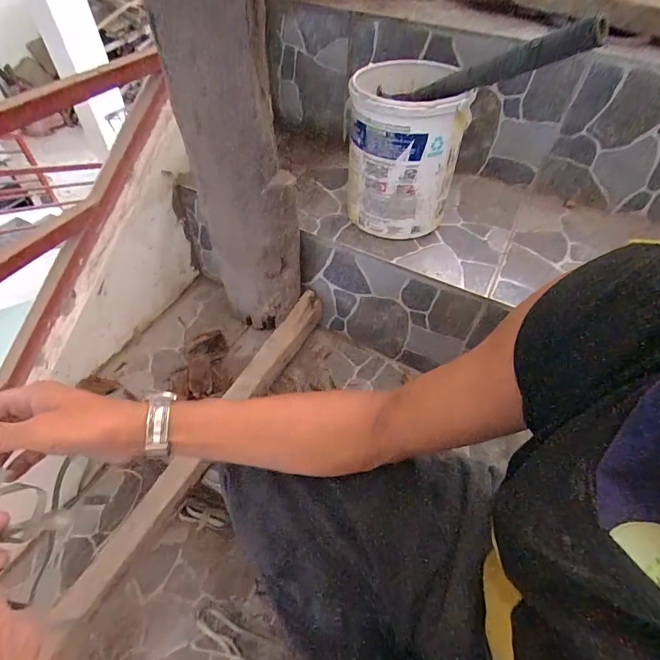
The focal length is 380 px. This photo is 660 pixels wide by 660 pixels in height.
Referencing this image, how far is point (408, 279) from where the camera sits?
59.3 cm

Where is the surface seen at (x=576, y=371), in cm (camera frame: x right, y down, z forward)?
(18.9, 3.2, 29.1)

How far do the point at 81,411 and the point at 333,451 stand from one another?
0.758 feet

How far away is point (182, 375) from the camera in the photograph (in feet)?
2.251

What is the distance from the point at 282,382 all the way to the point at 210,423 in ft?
1.090

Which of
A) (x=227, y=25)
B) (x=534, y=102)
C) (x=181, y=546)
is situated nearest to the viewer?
(x=227, y=25)

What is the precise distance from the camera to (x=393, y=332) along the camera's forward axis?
0.689m

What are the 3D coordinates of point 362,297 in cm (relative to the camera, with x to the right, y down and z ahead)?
(5.7, -5.7, 66.9)

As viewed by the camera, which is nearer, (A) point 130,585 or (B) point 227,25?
(B) point 227,25

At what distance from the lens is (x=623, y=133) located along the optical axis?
0.610m

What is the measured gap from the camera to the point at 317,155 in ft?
2.478

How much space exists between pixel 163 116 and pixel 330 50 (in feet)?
1.073

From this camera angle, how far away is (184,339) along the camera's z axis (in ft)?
2.533

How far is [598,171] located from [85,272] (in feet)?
2.876

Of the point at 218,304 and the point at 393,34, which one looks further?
the point at 218,304

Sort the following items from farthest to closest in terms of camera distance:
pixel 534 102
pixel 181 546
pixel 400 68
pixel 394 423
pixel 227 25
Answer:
1. pixel 181 546
2. pixel 534 102
3. pixel 400 68
4. pixel 227 25
5. pixel 394 423

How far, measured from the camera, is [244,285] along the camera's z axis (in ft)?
2.255

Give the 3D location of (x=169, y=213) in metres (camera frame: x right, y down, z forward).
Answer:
(-0.306, -0.223, 0.722)

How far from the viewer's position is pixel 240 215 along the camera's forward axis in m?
0.556

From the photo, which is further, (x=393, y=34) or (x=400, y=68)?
(x=393, y=34)

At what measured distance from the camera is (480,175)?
2.422ft

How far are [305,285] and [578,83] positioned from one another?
0.534 metres

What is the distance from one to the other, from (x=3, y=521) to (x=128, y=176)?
0.548 meters
